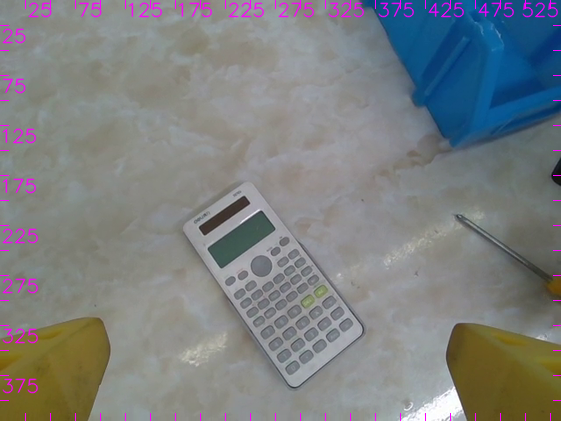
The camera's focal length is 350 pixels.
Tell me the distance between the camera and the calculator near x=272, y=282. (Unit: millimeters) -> 297
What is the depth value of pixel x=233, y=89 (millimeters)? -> 365
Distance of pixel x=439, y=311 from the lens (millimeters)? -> 304
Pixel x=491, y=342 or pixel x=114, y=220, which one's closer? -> pixel x=491, y=342
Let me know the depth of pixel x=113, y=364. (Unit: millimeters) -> 291
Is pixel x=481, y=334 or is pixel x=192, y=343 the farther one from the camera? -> pixel x=192, y=343
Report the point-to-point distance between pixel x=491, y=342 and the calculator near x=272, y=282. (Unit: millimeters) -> 227
